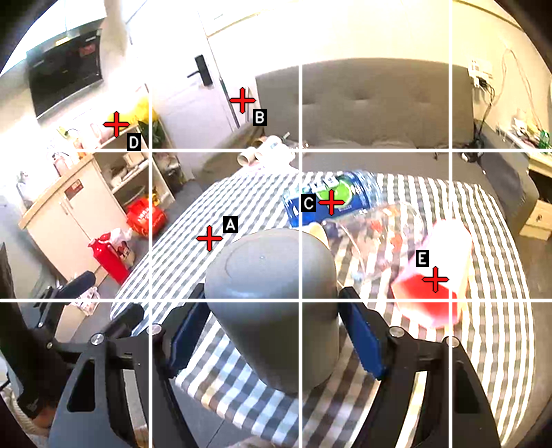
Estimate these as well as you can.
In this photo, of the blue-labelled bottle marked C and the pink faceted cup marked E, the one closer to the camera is the pink faceted cup.
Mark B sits 47.3 inches from the camera.
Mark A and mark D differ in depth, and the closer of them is mark A.
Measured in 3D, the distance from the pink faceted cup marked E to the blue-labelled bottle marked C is 5.2 inches.
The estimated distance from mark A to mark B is 49.2 inches.
